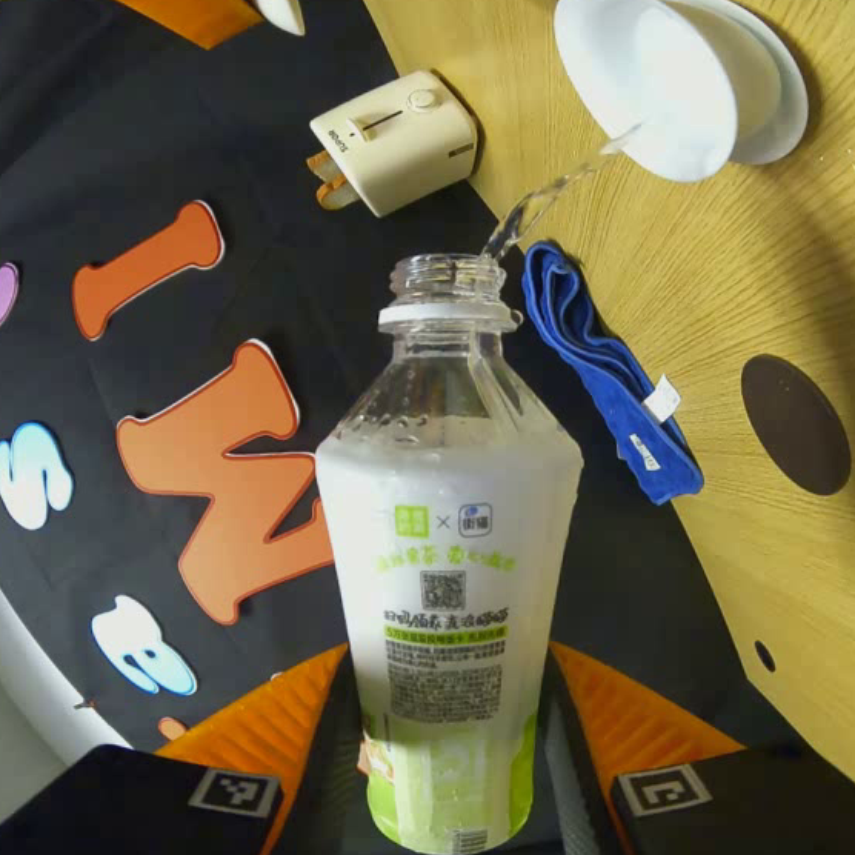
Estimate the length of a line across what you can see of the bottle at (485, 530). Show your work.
True size: about 4.8 cm
Endpoints: (335, 554), (570, 518)
Size in pixels = sqrt((570 - 335)^2 + (554 - 518)^2) = 238 px
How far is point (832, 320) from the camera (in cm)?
14.6
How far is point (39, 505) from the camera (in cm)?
68.2
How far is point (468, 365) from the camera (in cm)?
9.8
